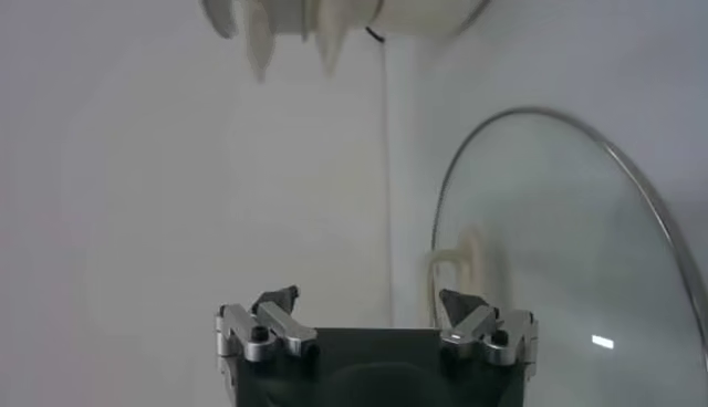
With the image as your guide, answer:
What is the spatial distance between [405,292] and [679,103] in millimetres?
433

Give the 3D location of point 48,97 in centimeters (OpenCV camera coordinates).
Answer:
(-47.3, -16.5, 55.4)

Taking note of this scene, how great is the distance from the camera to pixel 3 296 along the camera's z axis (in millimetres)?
547

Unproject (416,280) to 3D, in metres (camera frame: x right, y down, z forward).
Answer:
(0.083, 0.103, 0.498)

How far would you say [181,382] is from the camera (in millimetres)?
581

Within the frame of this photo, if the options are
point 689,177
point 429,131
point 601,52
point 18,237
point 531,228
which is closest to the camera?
point 689,177

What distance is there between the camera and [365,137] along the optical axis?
617 millimetres

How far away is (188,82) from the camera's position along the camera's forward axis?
580 millimetres

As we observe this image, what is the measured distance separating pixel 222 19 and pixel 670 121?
291 mm

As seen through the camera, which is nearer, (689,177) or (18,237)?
(689,177)

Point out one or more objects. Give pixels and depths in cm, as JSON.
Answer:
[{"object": "cover", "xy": [576, 254], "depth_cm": 21.9}]

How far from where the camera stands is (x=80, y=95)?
55.9cm

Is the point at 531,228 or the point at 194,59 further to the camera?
the point at 194,59

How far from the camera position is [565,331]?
23.3cm

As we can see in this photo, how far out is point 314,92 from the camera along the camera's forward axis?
607 millimetres

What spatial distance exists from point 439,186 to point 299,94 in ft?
1.035

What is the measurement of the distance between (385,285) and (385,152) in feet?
0.746

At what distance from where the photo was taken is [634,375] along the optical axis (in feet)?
0.618
